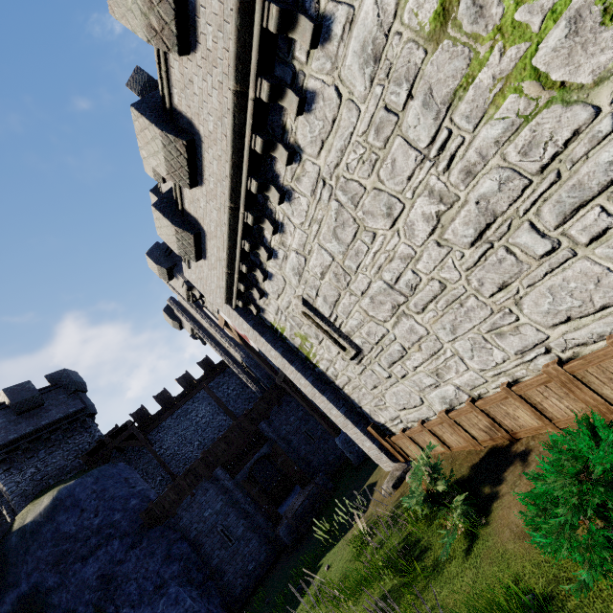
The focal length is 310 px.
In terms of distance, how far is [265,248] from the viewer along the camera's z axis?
863cm

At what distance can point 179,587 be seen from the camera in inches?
475

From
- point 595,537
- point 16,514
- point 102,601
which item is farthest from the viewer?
point 16,514

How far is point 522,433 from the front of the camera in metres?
6.14

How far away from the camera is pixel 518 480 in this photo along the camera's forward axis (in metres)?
5.49

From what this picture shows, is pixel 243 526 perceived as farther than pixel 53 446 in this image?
No

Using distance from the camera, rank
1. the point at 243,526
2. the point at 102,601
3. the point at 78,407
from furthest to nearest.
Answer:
the point at 78,407, the point at 243,526, the point at 102,601

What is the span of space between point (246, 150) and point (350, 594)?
971cm

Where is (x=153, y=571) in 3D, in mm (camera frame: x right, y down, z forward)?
(-6133, 10632, 12305)

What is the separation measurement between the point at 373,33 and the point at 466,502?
794cm

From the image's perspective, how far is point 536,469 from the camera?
5.32 m

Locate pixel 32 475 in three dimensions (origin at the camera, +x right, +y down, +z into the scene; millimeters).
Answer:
(-14857, 9152, 16594)

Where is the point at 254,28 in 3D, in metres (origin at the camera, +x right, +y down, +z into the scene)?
(-0.83, -4.45, 4.90)

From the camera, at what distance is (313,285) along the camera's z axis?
27.2ft

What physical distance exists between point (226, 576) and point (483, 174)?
1749cm

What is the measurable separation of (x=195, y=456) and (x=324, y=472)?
10242 mm

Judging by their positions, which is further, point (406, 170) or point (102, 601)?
point (102, 601)

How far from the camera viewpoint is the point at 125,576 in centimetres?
1204

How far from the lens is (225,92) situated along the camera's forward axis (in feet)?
19.4

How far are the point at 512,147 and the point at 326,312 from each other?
557cm

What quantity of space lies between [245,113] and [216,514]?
1636 centimetres

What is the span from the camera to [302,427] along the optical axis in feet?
57.7

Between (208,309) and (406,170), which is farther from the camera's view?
(208,309)
